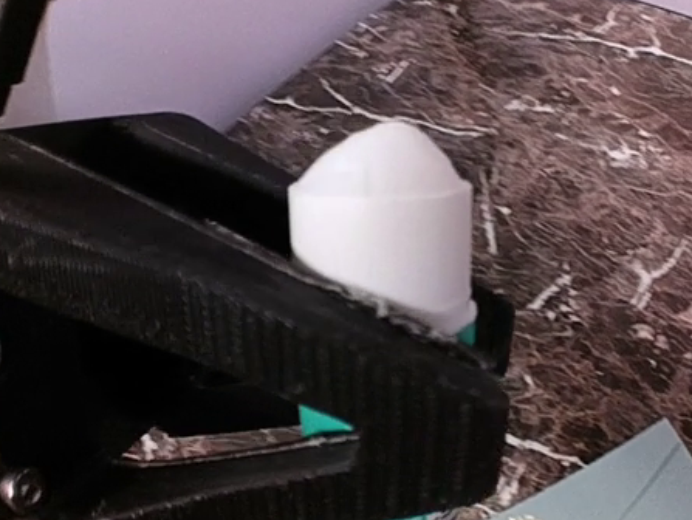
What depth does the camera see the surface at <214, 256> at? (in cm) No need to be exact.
5 centimetres.
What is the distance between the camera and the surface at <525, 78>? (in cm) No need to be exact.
48 centimetres.
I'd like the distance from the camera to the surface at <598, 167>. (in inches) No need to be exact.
15 inches.
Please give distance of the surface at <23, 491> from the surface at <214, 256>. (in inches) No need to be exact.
2 inches.
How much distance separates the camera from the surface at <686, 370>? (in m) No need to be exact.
0.28 metres.
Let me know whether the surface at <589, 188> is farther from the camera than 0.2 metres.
Yes.
